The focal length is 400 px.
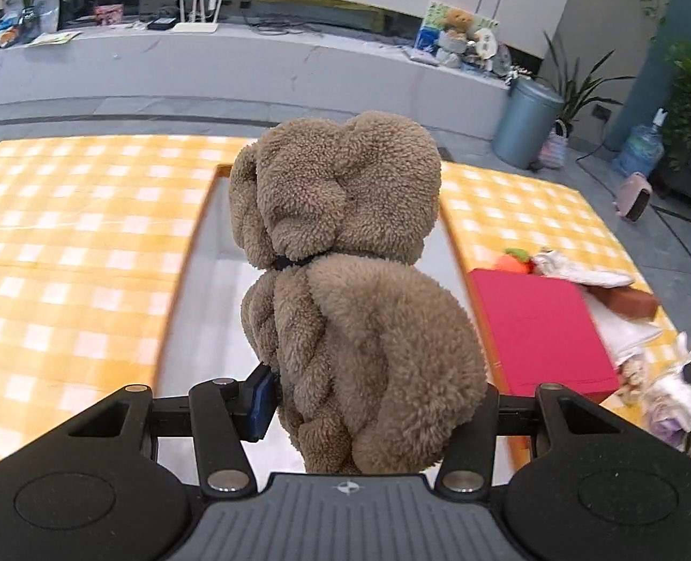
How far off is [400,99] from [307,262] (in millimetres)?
1750

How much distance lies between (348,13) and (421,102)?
55.4 centimetres

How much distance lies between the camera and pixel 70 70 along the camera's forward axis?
1.284 meters

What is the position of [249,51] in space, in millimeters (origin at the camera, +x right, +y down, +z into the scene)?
(-395, -935, 1408)

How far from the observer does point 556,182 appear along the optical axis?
67.45 inches

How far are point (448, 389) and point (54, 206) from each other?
515 millimetres

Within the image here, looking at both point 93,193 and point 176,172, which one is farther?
point 176,172

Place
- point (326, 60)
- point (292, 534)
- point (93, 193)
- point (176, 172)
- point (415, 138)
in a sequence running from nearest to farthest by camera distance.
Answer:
point (292, 534)
point (415, 138)
point (93, 193)
point (176, 172)
point (326, 60)

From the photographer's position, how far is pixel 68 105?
1.343 meters

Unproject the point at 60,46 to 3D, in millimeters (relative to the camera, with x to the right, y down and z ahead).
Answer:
(-1257, -1017, 1189)

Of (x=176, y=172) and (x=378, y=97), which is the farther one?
(x=378, y=97)

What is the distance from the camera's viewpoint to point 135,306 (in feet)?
1.108

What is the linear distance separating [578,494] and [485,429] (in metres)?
0.026

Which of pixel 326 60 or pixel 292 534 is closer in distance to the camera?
pixel 292 534

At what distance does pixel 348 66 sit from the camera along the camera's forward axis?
151.2 centimetres

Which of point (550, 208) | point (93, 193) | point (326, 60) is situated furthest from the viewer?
point (326, 60)

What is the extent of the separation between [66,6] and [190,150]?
1762mm

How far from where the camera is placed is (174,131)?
1298mm

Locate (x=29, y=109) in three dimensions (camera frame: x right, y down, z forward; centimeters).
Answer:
(-145.8, -77.2, 127.5)

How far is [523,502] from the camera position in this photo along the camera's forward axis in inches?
1.96

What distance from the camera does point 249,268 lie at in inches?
15.73

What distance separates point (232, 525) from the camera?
0.048m

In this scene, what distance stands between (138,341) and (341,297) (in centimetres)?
29.3
